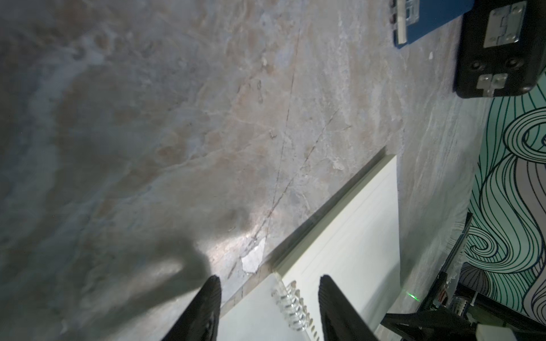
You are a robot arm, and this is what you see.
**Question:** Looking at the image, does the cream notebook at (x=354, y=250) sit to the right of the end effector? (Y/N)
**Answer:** Y

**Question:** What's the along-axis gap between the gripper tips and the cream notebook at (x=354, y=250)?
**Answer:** roughly 0.068 meters

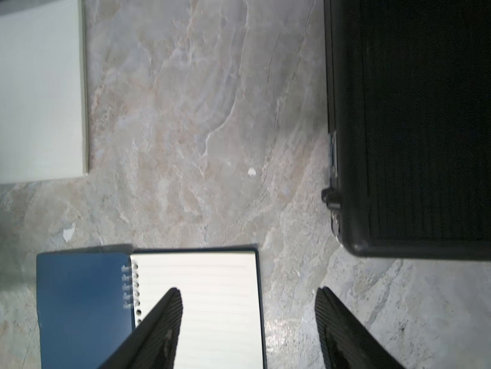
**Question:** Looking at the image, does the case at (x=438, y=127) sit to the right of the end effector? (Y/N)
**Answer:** Y

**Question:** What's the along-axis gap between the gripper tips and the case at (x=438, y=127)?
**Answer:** roughly 0.074 meters

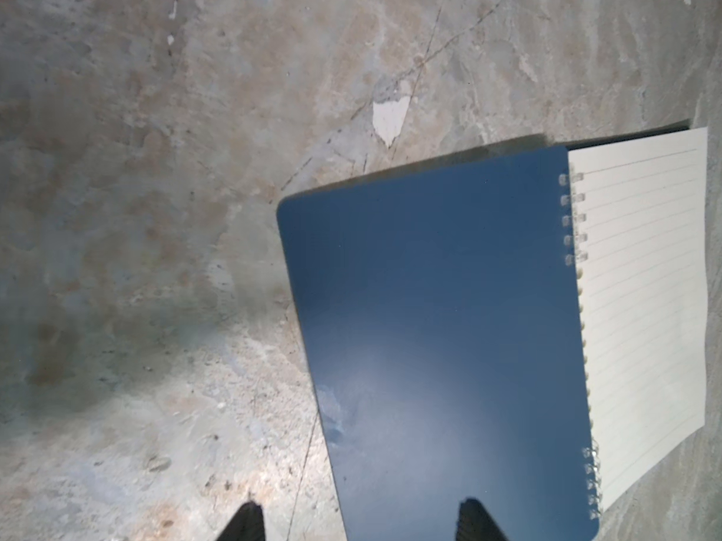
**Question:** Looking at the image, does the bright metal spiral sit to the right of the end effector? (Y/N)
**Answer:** Y

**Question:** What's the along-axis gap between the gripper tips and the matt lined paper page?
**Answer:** roughly 0.171 meters

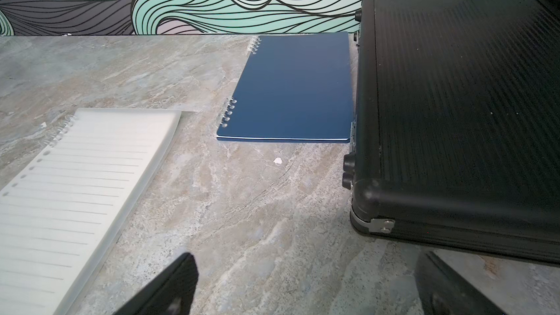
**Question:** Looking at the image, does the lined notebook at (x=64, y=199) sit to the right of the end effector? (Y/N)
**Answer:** N

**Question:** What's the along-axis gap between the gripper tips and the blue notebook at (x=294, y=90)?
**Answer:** roughly 0.227 meters

